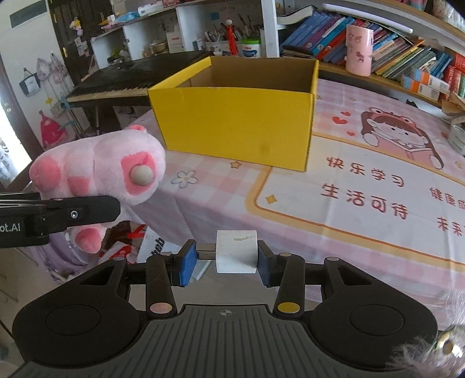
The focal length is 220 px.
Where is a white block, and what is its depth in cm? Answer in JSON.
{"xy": [236, 251], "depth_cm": 11.8}
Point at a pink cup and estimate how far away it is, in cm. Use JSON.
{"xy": [359, 49], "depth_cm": 43.5}
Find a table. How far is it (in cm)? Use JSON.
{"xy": [363, 203], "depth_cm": 23.8}
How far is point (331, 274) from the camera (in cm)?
7.2
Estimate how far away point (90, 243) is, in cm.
13.7
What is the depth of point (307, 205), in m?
0.250
